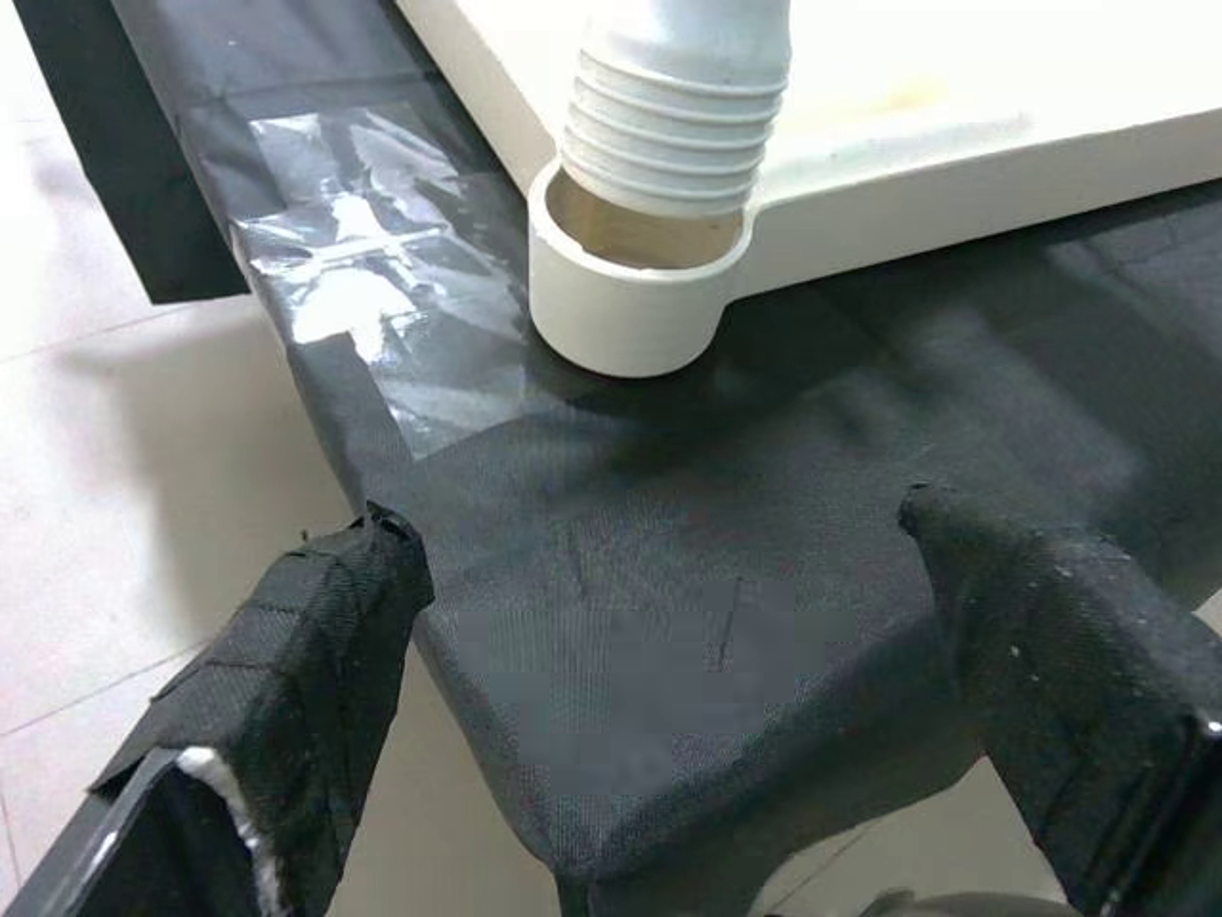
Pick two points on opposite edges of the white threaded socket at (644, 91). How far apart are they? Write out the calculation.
True size ≈ 4.6 cm
Opposite edges: (577, 76), (771, 119)
Apparent size = √((771 - 577)² + (119 - 76)²) = 199 px
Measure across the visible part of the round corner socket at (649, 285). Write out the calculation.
True size ≈ 5.5 cm
Opposite edges: (529, 253), (724, 306)
Apparent size = √((724 - 529)² + (306 - 253)²) = 202 px
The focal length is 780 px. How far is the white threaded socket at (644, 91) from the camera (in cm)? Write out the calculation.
Distance = focal length · true size / apparent size = 780 · 4.6 / 199 = 18.0 cm
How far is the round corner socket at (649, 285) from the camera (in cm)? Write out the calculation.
Distance = focal length · true size / apparent size = 780 · 5.5 / 202 = 21.2 cm
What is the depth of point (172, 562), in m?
0.883
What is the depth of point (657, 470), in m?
0.214
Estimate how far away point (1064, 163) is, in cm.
27.7
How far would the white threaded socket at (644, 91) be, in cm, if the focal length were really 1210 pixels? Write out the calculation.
Distance = focal length · true size / apparent size = 1210 · 4.6 / 199 = 28.0 cm
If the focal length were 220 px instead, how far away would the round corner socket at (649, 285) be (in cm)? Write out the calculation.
Distance = focal length · true size / apparent size = 220 · 5.5 / 202 = 6.0 cm
